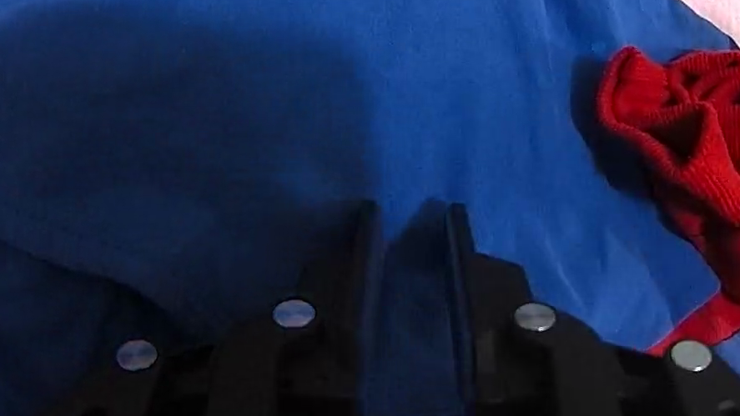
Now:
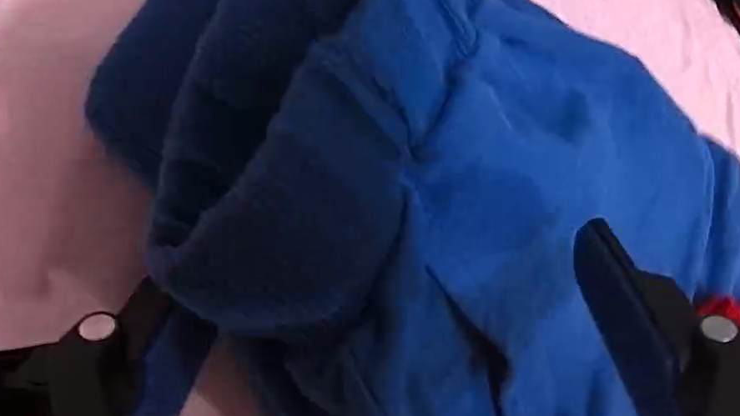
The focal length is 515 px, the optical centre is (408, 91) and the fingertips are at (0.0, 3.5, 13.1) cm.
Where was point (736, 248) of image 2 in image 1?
[602, 6]
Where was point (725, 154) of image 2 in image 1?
out of view
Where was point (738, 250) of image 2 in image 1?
[608, 7]
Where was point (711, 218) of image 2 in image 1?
out of view
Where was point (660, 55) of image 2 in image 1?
out of view
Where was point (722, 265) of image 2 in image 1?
[589, 31]
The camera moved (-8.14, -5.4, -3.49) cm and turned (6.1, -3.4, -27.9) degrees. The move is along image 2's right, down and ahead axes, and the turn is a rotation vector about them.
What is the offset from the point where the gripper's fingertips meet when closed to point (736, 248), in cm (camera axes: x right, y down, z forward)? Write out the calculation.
Match in image 1: (602, 6)
Lens distortion: too large to triangulate
Depth ≈ 21.1 cm
Right of the camera ≈ 16.4 cm
Down from the camera ≈ 7.9 cm
From the fingertips = (right, down, depth) - fingertips = (16.4, 7.9, 21.1) - (0.0, 3.5, 13.1) = (16.4, 4.4, 8.0) cm
Would the fingertips close on that exact spot? no
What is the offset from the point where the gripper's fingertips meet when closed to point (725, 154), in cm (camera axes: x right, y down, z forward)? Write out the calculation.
Match in image 1: out of view, so can't triangulate
Depth ≈ 22.5 cm
Right of the camera ≈ 16.1 cm
Down from the camera ≈ 3.2 cm
From the fingertips = (right, down, depth) - fingertips = (16.1, 3.2, 22.5) - (0.0, 3.5, 13.1) = (16.1, -0.3, 9.4) cm
Would the fingertips close on that exact spot? no
